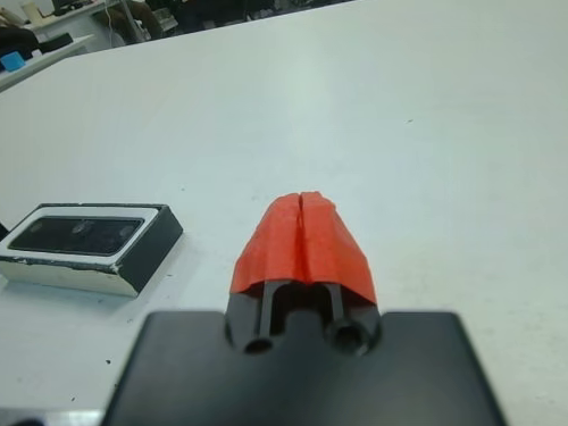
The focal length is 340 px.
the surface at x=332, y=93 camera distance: 31.0 centimeters
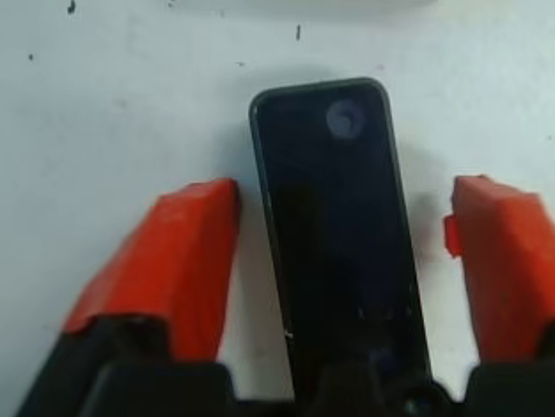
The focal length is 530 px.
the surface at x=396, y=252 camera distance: 10.3 centimeters
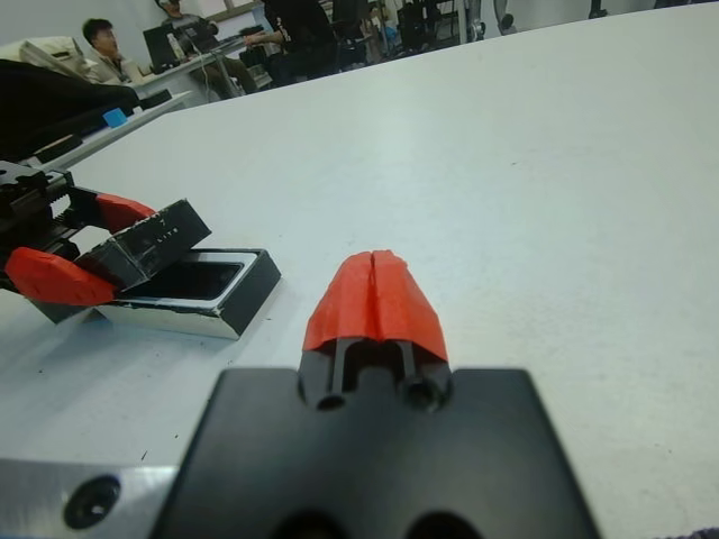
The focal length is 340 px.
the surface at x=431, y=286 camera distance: 16.2 centimeters
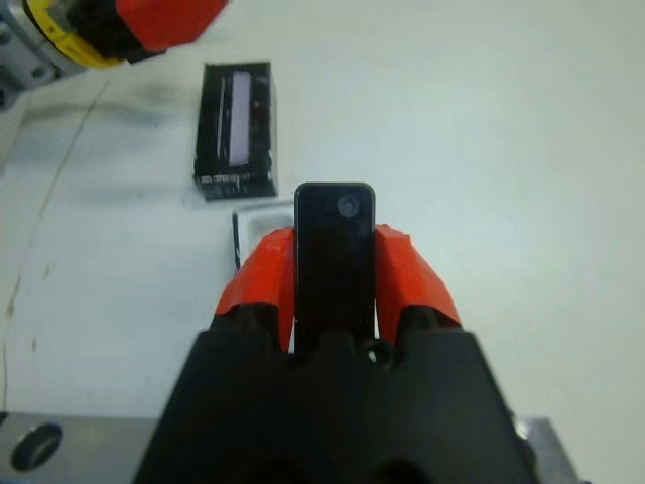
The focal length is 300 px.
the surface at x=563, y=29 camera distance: 30.1 centimeters
